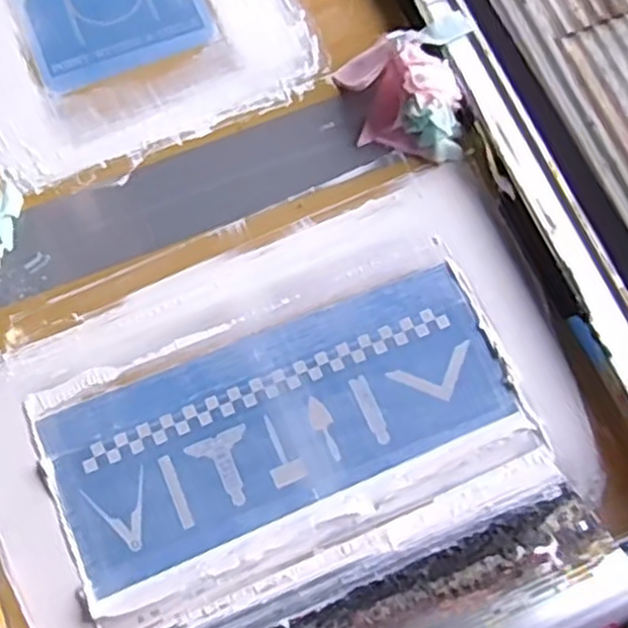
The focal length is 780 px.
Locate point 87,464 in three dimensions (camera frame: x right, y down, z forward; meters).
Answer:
(-0.162, 0.108, 0.550)

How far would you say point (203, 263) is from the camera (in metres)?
0.602

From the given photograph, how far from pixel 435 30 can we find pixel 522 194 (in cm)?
15.5

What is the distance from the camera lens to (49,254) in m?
0.590

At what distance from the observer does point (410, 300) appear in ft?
2.005

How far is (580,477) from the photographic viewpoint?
585 mm

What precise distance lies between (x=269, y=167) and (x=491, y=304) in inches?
8.13

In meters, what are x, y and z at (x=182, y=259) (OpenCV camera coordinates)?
(-0.102, -0.042, 0.599)

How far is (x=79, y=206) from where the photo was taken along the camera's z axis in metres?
0.603

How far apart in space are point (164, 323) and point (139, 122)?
0.171 metres

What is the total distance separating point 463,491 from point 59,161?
398 mm

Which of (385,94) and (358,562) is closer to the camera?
(358,562)

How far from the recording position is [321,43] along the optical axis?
665mm

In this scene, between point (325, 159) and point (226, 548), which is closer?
point (226, 548)

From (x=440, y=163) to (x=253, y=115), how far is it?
0.156m

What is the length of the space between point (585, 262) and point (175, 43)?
1.230ft

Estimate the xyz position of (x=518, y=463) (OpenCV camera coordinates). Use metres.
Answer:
(0.145, 0.107, 0.581)

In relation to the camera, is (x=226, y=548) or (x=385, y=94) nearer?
(x=226, y=548)

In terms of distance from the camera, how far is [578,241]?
0.616 meters

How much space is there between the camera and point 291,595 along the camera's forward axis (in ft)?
1.713

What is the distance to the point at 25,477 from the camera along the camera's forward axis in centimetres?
54.2
